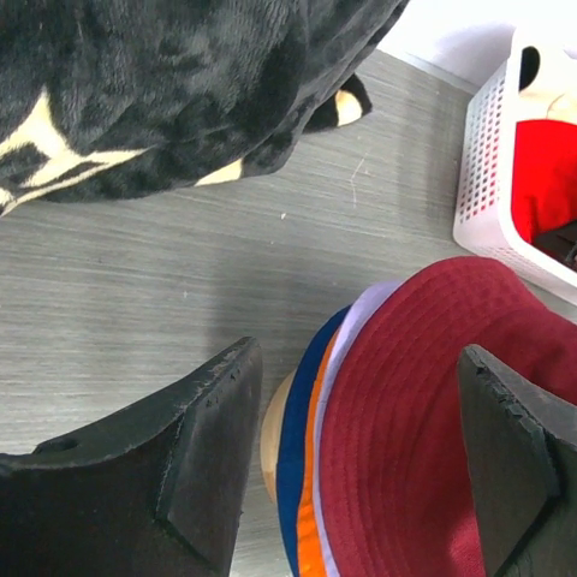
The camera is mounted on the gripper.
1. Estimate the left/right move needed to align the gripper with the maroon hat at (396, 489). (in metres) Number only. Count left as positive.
-0.018
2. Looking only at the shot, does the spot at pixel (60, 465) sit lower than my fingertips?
yes
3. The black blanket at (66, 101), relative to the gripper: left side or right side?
left
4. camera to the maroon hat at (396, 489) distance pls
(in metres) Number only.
0.254
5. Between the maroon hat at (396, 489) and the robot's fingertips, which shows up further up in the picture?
the robot's fingertips
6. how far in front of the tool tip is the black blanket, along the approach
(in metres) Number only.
0.094
